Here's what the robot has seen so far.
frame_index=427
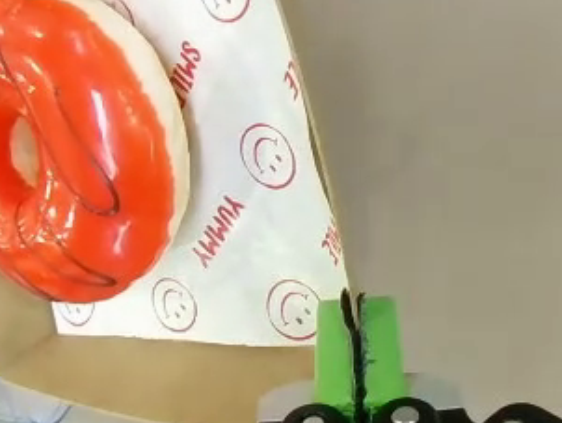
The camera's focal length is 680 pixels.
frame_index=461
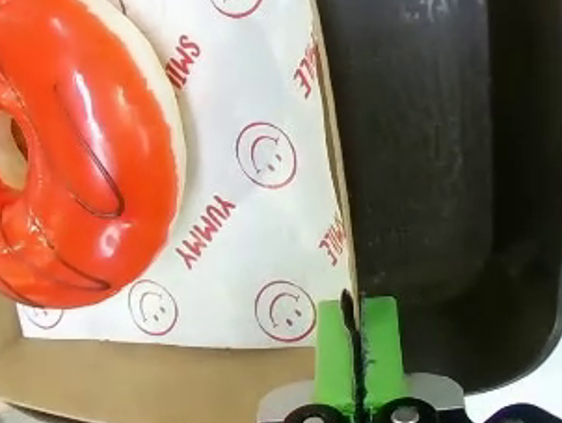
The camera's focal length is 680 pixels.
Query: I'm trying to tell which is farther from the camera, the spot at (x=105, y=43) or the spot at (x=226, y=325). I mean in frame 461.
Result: the spot at (x=226, y=325)
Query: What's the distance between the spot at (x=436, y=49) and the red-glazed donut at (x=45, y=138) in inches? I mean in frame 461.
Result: 4.2 in
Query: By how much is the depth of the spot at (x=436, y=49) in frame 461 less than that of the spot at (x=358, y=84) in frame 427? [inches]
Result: 9.3 in
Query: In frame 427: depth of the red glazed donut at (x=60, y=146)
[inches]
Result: 6.1 in
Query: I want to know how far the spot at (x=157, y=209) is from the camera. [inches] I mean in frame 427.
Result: 6.3 in
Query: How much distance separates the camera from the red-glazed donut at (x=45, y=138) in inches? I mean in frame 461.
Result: 6.0 in
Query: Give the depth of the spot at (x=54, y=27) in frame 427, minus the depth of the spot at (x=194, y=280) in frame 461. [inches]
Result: -1.6 in
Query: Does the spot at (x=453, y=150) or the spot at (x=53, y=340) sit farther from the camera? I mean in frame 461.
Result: the spot at (x=53, y=340)
